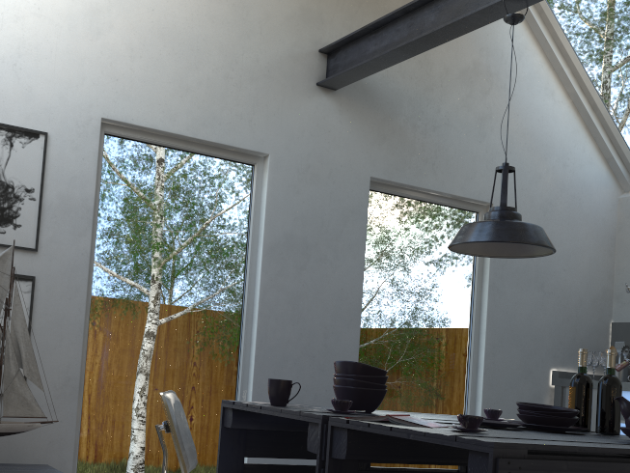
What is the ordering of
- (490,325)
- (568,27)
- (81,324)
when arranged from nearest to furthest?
(81,324)
(490,325)
(568,27)

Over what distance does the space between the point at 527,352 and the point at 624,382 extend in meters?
0.62

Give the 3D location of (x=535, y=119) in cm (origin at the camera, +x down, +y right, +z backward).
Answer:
(-76, 145, -593)

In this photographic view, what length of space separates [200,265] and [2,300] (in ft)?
4.36

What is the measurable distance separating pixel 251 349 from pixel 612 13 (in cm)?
313

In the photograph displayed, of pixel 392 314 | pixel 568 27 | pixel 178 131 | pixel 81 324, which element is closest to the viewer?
pixel 81 324

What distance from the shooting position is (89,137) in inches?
164

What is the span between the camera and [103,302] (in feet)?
13.8

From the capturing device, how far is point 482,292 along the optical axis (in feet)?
18.4

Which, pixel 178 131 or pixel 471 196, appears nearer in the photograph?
pixel 178 131

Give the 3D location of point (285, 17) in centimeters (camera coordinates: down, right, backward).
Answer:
(-122, -16, -489)

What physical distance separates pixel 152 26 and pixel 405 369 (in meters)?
2.48

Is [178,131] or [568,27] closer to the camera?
[178,131]

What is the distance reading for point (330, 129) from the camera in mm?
4990

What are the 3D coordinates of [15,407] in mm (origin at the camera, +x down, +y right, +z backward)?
(713, -1256, -3374)

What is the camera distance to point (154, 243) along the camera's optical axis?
440 cm

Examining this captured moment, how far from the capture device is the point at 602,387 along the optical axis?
139 inches

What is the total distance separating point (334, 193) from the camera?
16.3 feet

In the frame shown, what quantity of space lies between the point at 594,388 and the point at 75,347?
130 inches

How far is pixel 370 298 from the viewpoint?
5128 mm

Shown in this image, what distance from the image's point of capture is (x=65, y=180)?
407 cm

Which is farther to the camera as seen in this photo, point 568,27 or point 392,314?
point 568,27

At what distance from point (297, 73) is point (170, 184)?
1012mm
